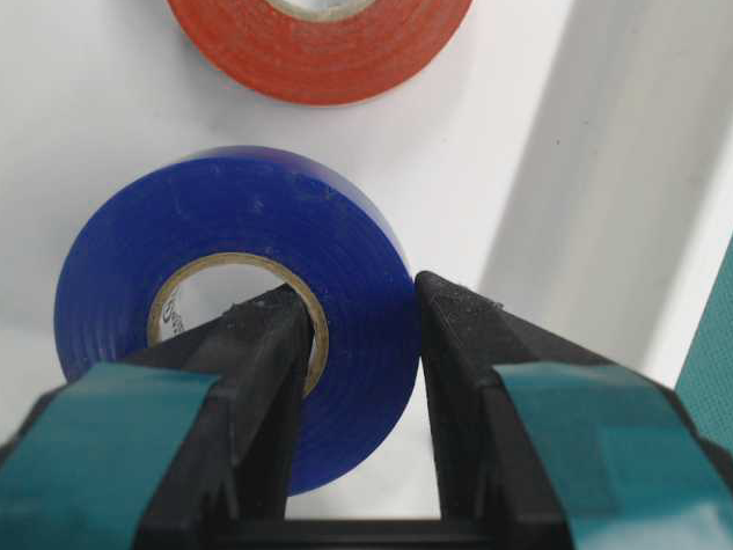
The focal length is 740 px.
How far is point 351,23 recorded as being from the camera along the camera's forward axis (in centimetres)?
17.2

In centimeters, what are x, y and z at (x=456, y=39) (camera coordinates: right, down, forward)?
(2.4, -6.2, 19.3)

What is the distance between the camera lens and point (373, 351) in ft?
0.436

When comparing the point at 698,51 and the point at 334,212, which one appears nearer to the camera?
the point at 334,212

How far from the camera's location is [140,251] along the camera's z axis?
0.124m

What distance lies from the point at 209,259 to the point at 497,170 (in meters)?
0.099

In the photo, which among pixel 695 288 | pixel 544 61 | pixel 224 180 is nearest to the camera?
pixel 224 180

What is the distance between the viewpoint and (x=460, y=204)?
0.200 meters

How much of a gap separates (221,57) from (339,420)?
90mm

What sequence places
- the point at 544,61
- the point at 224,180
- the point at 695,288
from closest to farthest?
1. the point at 224,180
2. the point at 695,288
3. the point at 544,61

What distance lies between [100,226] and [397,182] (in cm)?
9.5

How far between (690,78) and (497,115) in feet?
0.157

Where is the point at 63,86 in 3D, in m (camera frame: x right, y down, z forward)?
(-0.082, -0.051, 0.196)

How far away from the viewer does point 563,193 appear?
199mm

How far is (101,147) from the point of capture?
19.9 cm

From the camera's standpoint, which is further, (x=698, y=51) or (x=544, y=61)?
(x=544, y=61)

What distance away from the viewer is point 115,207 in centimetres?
12.1

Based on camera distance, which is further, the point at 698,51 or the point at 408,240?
the point at 408,240

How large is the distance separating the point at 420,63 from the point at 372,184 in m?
0.037

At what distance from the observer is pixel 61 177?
7.88 inches

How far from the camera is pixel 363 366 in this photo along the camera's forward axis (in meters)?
0.134

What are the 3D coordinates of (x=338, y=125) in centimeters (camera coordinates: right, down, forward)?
(-0.7, -4.0, 19.7)

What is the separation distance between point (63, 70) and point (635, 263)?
0.155 meters
